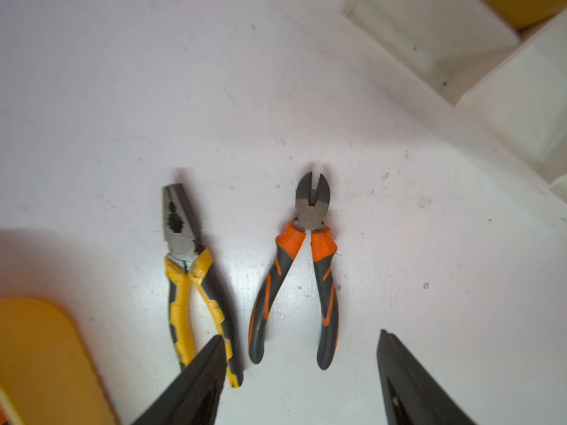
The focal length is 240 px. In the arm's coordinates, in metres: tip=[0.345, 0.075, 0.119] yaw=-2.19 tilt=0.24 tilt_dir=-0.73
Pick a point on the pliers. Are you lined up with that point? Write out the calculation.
Pliers: pixel (311, 202)
Where the gripper would land: (306, 248)
Error right in the picture ~ 0.003 m
Error up in the picture ~ 0.037 m
Picture right, in the arm's axes = (cos(yaw), sin(yaw)) = (cos(-2.19), sin(-2.19)) = (-0.580, -0.814)
Picture up, in the arm's axes = (-sin(yaw), cos(yaw)) = (0.814, -0.580)
Move = error right * picture right + error up * picture up = 0.003 * (-0.580, -0.814) + 0.037 * (0.814, -0.580) = (0.028, -0.024) m
Goal = tip + move = (0.345, 0.075) + (0.028, -0.024) = (0.373, 0.051) m
Distance to move = sqrt(0.028**2 + (-0.024)**2) = 0.037 m
Lined up (within 0.02 m)? 0.037 >= 0.02, so no
